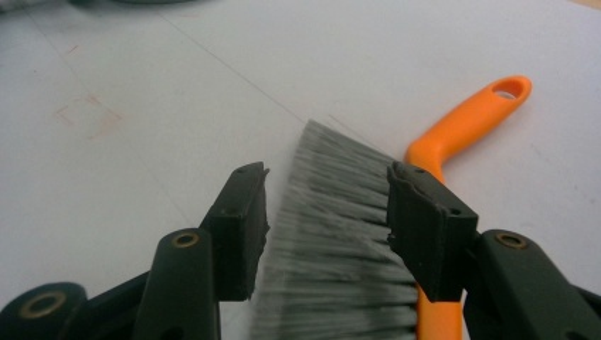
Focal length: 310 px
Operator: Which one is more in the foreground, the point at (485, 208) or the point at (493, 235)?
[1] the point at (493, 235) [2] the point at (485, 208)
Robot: 1
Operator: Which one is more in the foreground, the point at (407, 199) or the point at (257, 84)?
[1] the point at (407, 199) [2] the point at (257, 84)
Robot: 1
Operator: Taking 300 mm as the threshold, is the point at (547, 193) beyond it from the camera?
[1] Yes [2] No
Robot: 2
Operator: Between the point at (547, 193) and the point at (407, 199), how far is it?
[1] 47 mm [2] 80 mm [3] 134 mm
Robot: 3
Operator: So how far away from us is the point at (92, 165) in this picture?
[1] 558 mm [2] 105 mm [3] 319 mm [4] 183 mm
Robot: 4
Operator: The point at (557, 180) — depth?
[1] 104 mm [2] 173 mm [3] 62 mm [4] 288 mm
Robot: 2
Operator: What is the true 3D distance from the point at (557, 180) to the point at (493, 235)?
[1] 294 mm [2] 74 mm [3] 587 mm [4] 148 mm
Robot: 4
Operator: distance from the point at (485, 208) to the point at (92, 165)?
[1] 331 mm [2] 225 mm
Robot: 2
